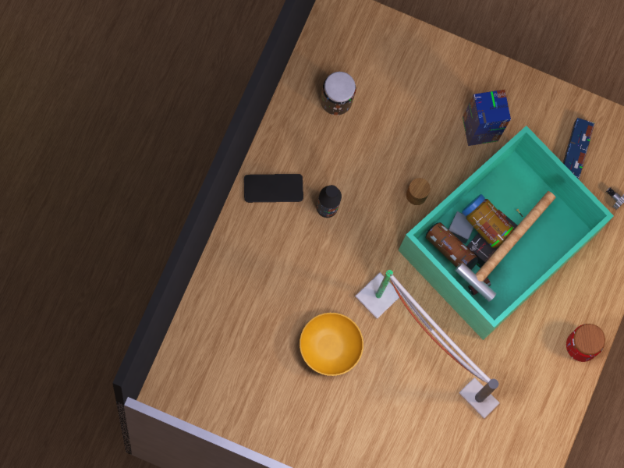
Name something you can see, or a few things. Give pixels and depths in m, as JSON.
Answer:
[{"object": "box", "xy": [578, 146], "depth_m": 4.900}, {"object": "bowl", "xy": [331, 344], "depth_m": 4.781}]

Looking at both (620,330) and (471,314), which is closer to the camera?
(471,314)

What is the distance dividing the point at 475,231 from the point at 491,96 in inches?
13.58

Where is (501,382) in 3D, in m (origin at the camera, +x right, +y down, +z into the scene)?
(0.455, 0.358, 4.792)

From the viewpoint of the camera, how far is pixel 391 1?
570.4cm

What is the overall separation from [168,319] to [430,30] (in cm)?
100.4

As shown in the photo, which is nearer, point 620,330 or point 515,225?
point 515,225

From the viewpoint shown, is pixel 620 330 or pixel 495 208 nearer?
pixel 495 208

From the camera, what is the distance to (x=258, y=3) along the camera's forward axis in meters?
5.675

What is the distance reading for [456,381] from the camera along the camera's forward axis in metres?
4.785

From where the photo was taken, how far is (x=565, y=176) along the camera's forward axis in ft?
15.642

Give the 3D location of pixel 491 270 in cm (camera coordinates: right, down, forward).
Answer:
(42.5, 8.6, 470.7)

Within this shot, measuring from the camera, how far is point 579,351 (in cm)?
474.2

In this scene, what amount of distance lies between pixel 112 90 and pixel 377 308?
121.5 cm

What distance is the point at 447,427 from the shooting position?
4.758 metres

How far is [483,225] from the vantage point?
472.9cm

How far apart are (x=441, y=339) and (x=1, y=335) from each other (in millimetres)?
1376

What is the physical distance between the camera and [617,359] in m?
5.508
